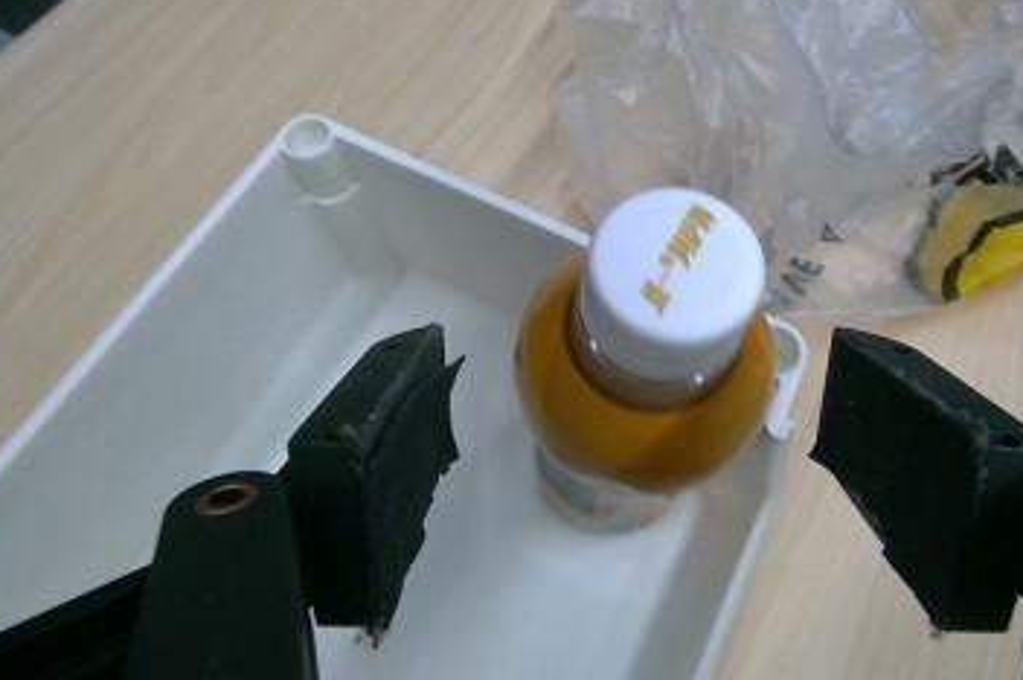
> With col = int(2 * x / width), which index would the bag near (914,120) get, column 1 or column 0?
Column 1.
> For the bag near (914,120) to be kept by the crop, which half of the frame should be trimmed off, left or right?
Left.
